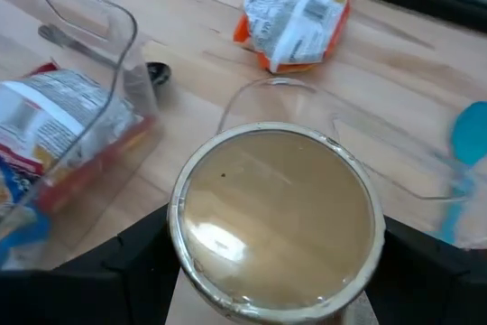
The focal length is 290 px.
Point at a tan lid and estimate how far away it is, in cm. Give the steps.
Pixel: (277, 222)
Endpoints: (170, 222), (382, 222)
Span in pixels = 382 − 170 = 212 px
Real span ≈ 5.9 cm
Distance from the camera = focal length × real span / span in pixels = 290 × 5.9 / 212 = 8.1 cm
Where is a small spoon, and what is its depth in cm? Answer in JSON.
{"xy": [477, 129], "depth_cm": 25.2}
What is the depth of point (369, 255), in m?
0.07
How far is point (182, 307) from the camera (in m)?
0.21
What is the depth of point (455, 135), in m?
0.26
